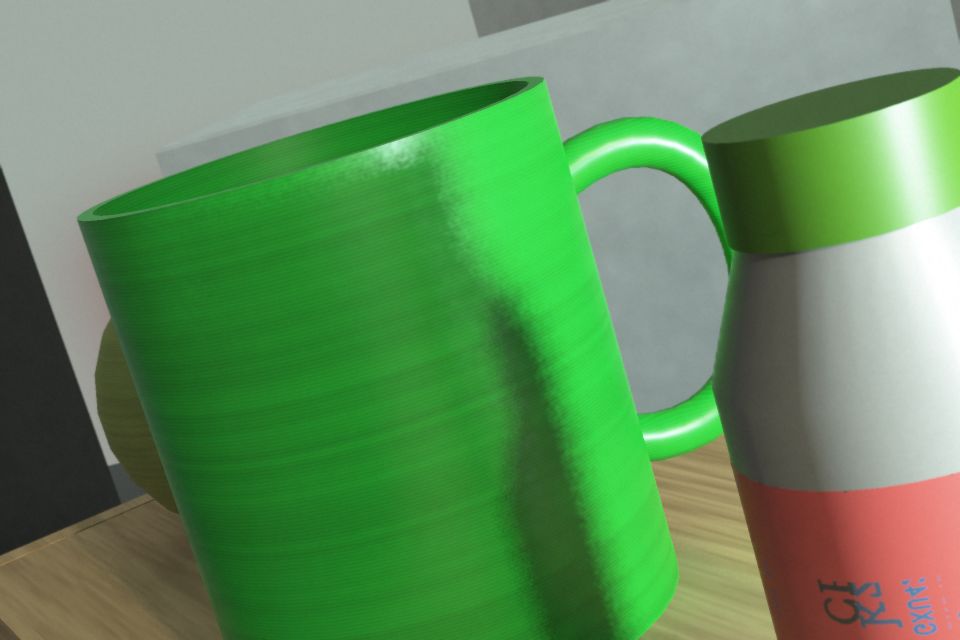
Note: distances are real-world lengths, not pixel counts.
Give me the direct distance from the point at [755, 312] to the point at [440, 559]. Reply in plain English.
About 103 mm.
What's the camera's distance to the mug near [404, 374]? Reply in plain English.
Maybe 254 mm.
How far from the camera would you say the point at [830, 415] is? Reply in plain English.
It's about 167 mm away.
Which one is closer to the lens, the point at [755, 312] or the point at [325, 130], in this image? Reply in plain English.
The point at [755, 312], by the look of it.
Find the distance between the point at [877, 2] and the camera. Reply in plain English.
I'd estimate 1519 mm.
Is the point at [807, 123] nearer than 70 mm to the camera or not? True or false?
False
What's the range from the camera to the point at [440, 559]? Reply in plain English.
Estimated at 261 mm.
